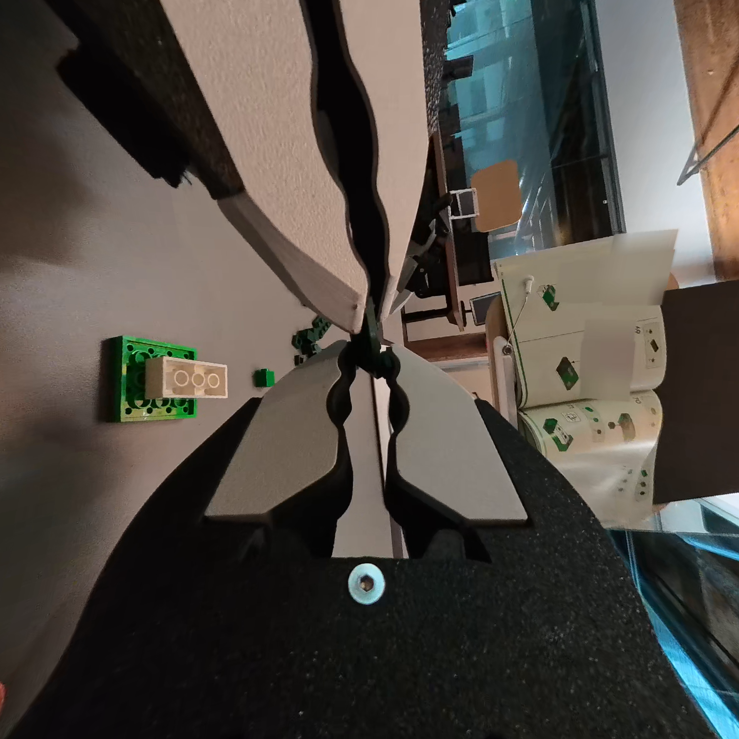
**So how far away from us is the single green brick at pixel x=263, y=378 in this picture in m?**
0.190

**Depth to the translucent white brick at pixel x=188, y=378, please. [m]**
0.128

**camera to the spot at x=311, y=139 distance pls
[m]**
0.070

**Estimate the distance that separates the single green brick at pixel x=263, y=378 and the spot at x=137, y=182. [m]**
0.108

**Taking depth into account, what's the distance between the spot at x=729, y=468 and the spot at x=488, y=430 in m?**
0.563

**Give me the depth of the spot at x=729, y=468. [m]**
0.410

